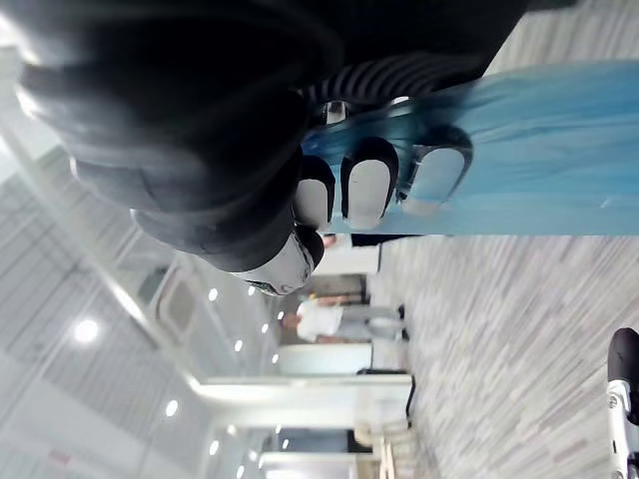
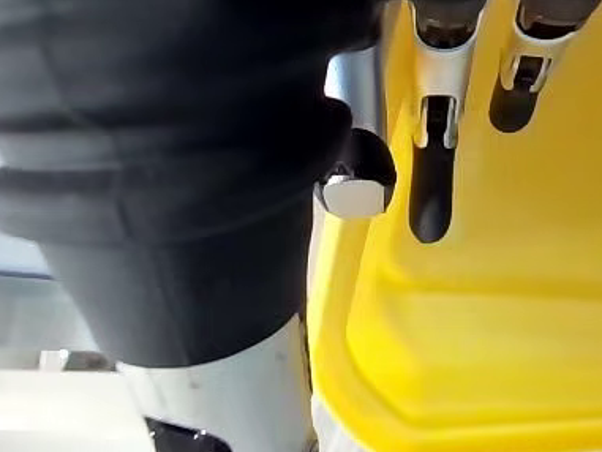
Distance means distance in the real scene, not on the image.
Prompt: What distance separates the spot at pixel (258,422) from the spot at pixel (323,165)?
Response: ~37 mm

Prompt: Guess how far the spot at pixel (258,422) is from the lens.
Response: ~68 mm

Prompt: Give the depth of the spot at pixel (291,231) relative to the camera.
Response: ~61 mm

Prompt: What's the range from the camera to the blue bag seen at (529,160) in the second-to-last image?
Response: ~101 mm

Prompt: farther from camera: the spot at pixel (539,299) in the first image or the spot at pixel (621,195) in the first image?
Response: the spot at pixel (539,299) in the first image

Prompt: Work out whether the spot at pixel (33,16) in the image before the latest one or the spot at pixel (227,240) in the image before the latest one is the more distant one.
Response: the spot at pixel (227,240) in the image before the latest one

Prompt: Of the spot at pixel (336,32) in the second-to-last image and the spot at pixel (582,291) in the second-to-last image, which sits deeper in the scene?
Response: the spot at pixel (582,291) in the second-to-last image

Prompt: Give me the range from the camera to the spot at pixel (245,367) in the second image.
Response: ~65 mm

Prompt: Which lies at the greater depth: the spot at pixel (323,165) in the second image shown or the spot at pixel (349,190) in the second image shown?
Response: the spot at pixel (349,190) in the second image shown

